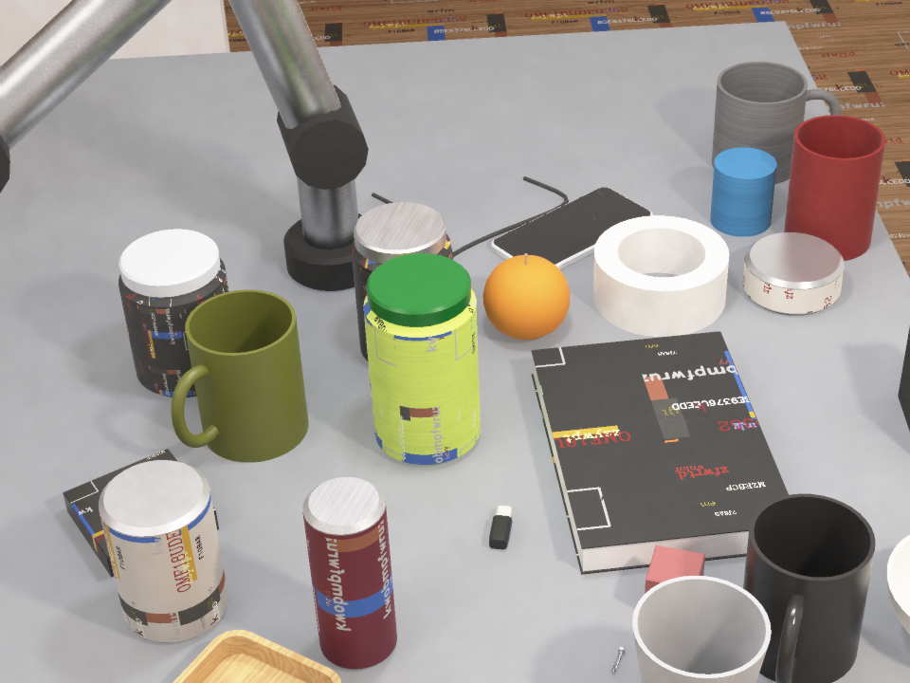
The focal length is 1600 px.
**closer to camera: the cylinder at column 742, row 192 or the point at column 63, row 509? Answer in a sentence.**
The point at column 63, row 509 is closer to the camera.

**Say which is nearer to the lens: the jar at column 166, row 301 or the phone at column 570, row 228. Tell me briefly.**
Should be the jar.

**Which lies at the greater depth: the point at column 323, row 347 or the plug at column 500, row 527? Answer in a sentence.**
My answer is the point at column 323, row 347.

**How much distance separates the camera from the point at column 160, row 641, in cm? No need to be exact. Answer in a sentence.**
That's 110 centimeters.

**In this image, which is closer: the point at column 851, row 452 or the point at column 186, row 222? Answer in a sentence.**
That's the point at column 851, row 452.

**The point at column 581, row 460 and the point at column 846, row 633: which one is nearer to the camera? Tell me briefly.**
The point at column 846, row 633, it seems.

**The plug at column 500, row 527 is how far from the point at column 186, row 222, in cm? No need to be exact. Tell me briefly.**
53 centimeters

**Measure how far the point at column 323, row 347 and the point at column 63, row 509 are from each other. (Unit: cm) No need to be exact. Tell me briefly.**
Just about 27 centimeters.

